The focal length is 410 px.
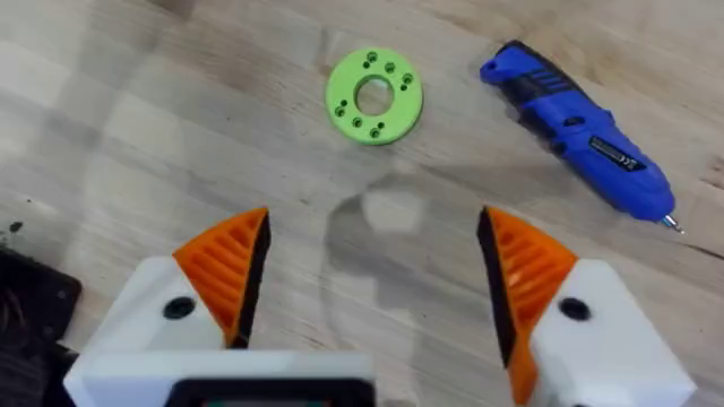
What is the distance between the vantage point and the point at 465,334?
40.3 centimetres

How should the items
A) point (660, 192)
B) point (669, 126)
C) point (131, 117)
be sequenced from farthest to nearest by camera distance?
point (131, 117) → point (669, 126) → point (660, 192)

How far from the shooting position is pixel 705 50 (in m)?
0.378

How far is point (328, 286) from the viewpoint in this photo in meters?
0.409

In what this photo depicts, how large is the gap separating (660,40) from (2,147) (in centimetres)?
65.1

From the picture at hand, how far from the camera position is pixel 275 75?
1.323ft

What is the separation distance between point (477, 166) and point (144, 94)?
337mm

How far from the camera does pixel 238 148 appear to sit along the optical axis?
409 millimetres

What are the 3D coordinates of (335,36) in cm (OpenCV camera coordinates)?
(-3.1, -15.5, 39.8)

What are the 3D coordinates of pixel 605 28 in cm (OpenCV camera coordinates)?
(22.1, -15.6, 38.3)

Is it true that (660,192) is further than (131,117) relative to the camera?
No

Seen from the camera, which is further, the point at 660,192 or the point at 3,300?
the point at 3,300

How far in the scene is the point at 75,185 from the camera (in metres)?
0.421

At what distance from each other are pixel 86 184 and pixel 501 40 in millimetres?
435

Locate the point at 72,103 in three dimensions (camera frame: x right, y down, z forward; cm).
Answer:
(-29.7, -9.5, 41.7)

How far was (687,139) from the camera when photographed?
0.382m

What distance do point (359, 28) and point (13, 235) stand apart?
0.413m

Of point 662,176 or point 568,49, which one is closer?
point 662,176

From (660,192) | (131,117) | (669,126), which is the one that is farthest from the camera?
(131,117)

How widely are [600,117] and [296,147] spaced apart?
10.67 inches

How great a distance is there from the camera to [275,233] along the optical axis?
41.0cm

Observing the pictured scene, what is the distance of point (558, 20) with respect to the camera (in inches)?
15.16

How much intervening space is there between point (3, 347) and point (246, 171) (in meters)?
0.303
